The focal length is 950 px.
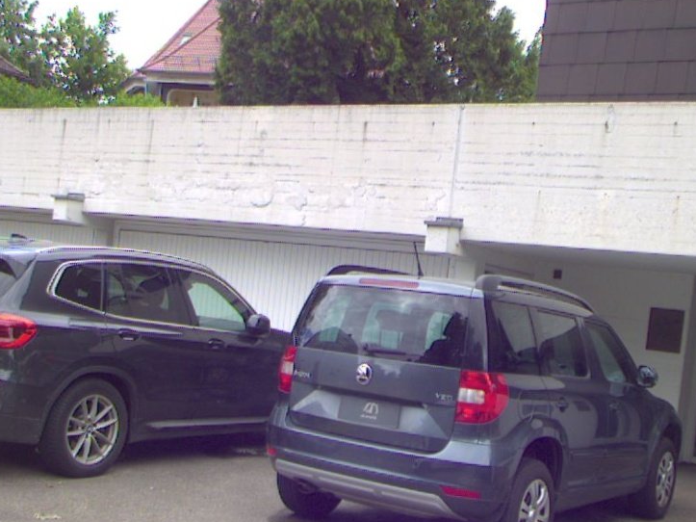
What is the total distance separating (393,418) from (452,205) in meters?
4.56

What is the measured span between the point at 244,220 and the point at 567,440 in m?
5.99

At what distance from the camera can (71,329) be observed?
6.63 meters

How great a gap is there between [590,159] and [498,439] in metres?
4.39

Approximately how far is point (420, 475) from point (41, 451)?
342 centimetres

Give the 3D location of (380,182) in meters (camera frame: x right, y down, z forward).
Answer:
(0.35, -0.79, 10.14)

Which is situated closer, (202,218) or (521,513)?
(521,513)

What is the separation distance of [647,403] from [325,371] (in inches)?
110

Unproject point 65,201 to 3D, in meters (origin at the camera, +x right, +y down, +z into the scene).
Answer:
(-3.60, -0.72, 12.22)

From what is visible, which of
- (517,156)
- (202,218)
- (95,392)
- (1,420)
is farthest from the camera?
(202,218)

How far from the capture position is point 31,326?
6.43m

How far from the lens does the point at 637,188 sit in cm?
870

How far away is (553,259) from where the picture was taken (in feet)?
35.1

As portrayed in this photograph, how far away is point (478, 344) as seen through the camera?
17.3 feet

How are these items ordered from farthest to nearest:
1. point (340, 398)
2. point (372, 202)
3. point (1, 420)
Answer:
point (372, 202) > point (1, 420) > point (340, 398)

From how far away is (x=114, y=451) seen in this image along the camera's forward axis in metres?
7.02

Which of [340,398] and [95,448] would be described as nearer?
[340,398]

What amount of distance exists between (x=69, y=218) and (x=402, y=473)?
26.9 feet

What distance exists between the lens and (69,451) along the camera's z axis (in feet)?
21.7

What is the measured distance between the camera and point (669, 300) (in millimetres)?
10663

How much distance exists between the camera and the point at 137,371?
7.12 meters

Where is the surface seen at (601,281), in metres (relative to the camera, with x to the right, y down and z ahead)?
(2.96, 0.24, 11.10)
